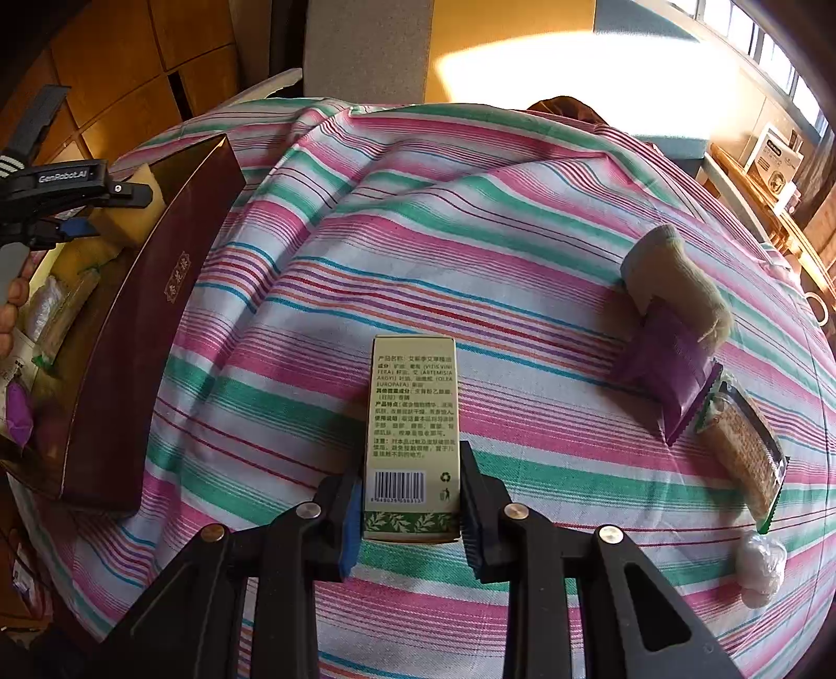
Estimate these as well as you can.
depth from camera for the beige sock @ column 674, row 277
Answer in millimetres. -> I'd estimate 126 mm.
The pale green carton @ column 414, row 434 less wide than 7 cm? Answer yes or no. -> Yes
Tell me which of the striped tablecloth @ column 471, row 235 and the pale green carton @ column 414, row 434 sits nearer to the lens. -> I'd say the pale green carton.
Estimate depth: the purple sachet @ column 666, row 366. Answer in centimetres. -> Roughly 11.9 cm.
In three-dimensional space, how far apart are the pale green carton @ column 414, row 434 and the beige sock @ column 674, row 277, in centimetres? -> Looks like 16.1 cm.
